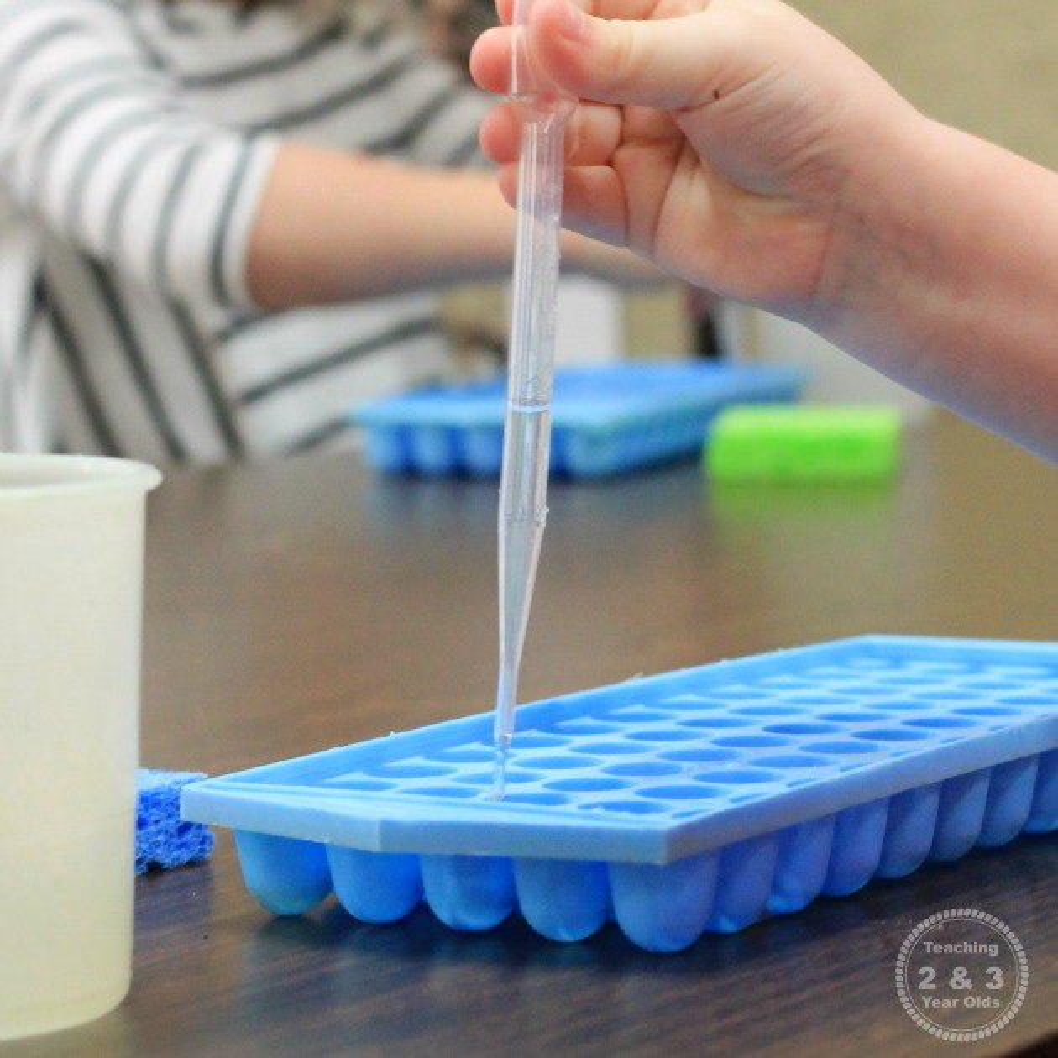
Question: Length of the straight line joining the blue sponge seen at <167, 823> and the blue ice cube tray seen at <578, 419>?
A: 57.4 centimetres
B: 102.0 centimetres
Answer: A: 57.4 centimetres

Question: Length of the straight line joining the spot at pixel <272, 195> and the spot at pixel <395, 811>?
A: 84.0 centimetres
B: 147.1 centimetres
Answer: A: 84.0 centimetres

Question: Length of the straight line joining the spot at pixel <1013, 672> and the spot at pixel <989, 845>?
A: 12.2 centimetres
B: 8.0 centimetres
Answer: B: 8.0 centimetres

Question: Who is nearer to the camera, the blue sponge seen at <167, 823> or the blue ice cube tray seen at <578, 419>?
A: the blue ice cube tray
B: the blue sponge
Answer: B: the blue sponge

